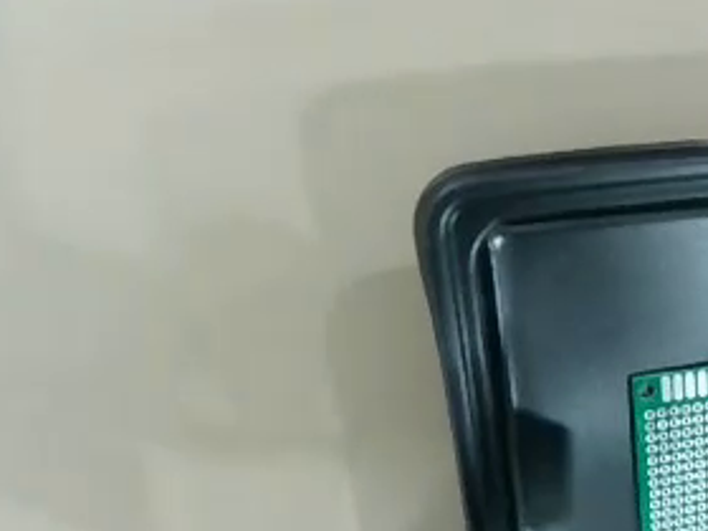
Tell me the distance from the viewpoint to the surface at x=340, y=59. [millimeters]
Roughly 162 millimeters
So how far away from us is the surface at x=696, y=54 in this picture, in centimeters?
Roughly 15.8 centimeters
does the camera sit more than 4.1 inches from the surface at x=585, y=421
Yes
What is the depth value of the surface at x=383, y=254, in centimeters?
Roughly 16.9 centimeters
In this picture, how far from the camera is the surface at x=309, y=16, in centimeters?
Roughly 16.1 centimeters
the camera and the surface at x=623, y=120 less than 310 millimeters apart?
Yes
